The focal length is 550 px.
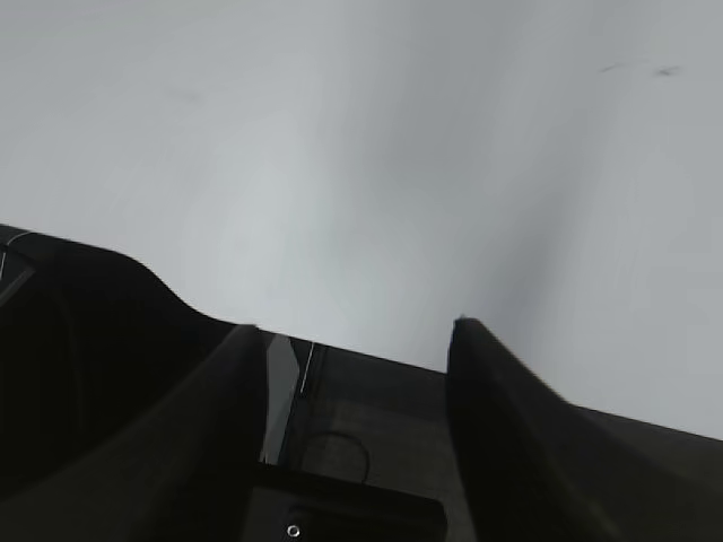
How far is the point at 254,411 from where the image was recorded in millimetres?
108

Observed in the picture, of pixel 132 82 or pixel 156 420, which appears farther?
pixel 132 82

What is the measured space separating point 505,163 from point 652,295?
0.360 feet

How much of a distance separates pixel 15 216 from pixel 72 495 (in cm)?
29.1

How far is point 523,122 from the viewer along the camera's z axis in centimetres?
28.3

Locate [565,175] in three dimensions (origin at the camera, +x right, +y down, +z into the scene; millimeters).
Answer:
(105, -39, 289)

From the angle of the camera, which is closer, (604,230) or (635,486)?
(635,486)

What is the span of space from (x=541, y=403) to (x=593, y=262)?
236mm

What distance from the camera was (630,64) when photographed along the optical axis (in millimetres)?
274

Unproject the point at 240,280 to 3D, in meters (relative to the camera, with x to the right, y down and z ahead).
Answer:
(-0.069, 0.017, 0.309)

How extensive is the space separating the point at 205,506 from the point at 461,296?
0.24m

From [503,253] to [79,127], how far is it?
9.17 inches

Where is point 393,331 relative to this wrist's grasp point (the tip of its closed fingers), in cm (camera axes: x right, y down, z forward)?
(1.8, 2.0, 19.1)

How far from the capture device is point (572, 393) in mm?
319

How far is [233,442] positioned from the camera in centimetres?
9.3

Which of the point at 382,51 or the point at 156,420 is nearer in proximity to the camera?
the point at 156,420

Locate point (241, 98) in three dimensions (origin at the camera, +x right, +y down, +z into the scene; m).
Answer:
(-0.063, -0.078, 0.284)

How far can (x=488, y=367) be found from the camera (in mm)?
97

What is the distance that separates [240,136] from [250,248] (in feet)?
0.20

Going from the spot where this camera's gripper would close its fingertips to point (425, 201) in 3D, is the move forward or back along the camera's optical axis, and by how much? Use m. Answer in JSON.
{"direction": "forward", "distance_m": 0.174}

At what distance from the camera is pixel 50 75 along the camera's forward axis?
0.931ft

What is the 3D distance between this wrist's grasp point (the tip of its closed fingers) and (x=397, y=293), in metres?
0.19

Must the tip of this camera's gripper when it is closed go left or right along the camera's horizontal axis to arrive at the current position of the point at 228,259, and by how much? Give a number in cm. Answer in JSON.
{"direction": "left", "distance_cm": 7.3}

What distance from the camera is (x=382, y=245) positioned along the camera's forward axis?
0.30m

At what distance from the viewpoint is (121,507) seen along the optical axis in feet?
0.20
